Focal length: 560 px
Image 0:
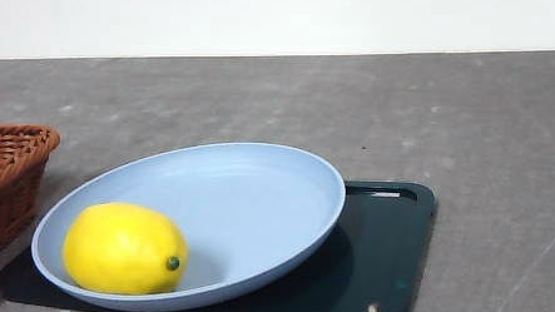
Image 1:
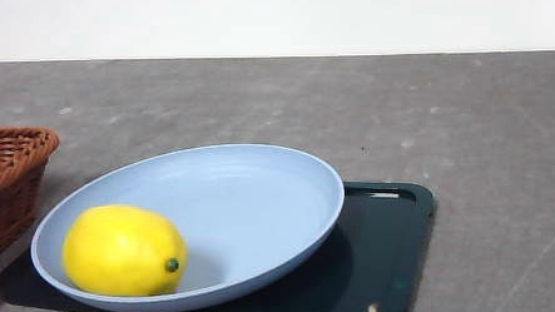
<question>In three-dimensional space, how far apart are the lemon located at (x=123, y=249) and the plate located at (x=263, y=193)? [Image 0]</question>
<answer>13.8 cm</answer>
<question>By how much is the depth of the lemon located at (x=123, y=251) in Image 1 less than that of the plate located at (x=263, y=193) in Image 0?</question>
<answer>12.1 cm</answer>
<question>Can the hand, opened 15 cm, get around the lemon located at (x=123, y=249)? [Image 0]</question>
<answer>yep</answer>
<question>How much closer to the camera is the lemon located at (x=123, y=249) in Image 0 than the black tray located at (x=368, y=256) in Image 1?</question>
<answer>6.0 cm</answer>
